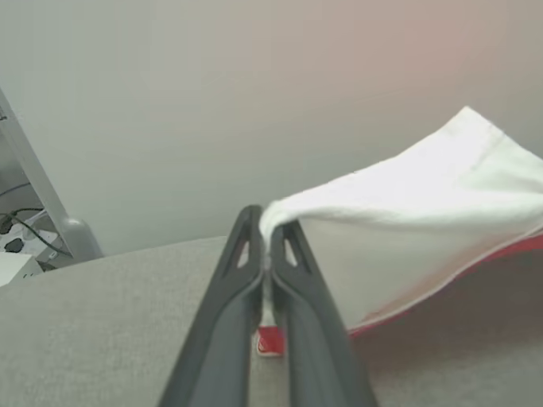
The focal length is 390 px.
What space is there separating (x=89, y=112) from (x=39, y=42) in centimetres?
9.9

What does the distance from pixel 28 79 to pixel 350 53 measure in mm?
405

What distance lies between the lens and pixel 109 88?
0.479 metres

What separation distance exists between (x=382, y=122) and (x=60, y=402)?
0.485 meters

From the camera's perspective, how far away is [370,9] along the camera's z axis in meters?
0.450

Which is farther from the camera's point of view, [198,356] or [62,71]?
[62,71]

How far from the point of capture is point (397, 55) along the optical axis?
0.488 meters

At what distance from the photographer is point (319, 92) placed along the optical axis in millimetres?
509

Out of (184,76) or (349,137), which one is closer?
(184,76)

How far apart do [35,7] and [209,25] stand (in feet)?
0.649

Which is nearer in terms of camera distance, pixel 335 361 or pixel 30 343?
pixel 335 361

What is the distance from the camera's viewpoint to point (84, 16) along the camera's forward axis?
1.392ft

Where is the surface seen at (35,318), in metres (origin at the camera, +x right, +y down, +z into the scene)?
(-0.199, 0.097, 0.317)

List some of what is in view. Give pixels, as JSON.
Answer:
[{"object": "white sleeve", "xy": [443, 189]}]

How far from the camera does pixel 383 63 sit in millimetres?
492

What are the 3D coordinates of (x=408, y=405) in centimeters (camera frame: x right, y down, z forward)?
(7.9, 11.6, 22.9)

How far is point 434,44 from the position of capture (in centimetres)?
48.3

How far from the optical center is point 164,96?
0.492 meters
